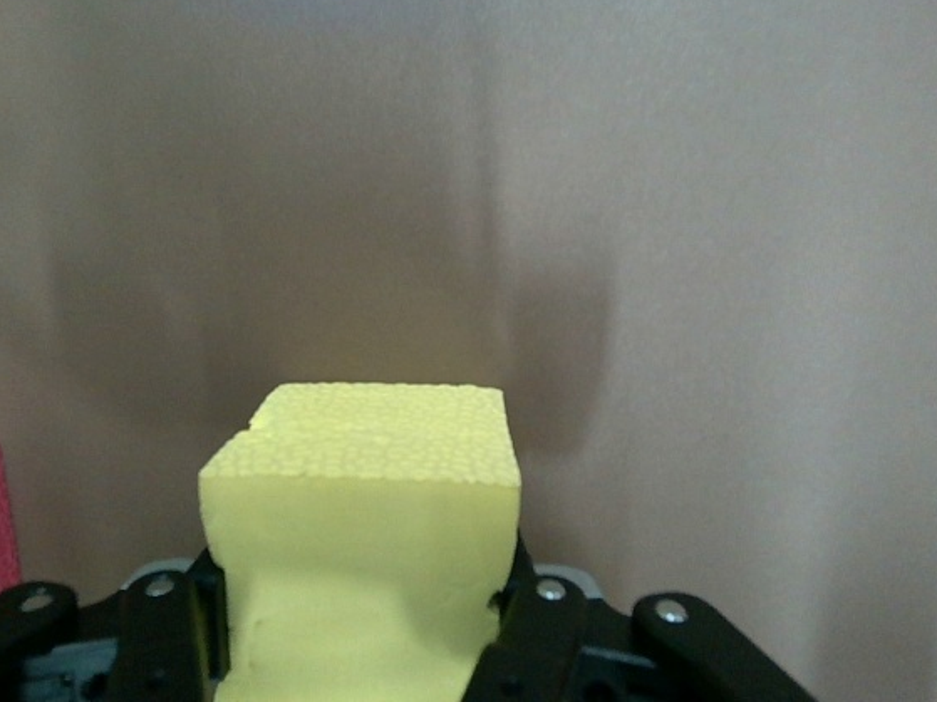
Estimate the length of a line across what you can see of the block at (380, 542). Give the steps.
True size: about 5.6 cm
Edges: (208, 542), (515, 542)
Size in pixels = 515 - 208 = 307 px
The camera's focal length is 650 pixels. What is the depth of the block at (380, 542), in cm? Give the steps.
Depth = focal length * true size / size in pixels = 650 * 5.6 / 307 = 11.9 cm
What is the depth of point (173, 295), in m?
0.173
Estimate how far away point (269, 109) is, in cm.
16.0
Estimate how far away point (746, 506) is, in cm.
16.9
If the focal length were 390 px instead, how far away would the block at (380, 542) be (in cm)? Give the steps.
Depth = focal length * true size / size in pixels = 390 * 5.6 / 307 = 7.1 cm
